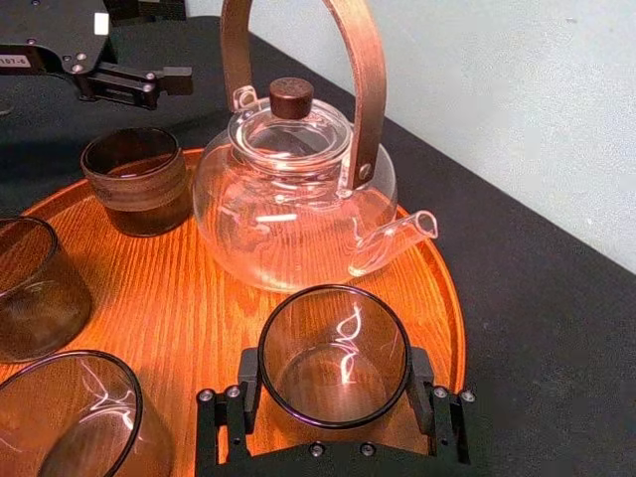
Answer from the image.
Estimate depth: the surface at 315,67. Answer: approximately 0.555 m
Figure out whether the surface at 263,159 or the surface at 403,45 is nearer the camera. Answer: the surface at 263,159
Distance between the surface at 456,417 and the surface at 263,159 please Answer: approximately 0.165 m
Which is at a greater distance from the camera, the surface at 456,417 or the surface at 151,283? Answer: the surface at 151,283
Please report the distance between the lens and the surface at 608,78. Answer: approximately 0.265 m
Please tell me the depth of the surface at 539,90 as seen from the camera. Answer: approximately 0.307 m
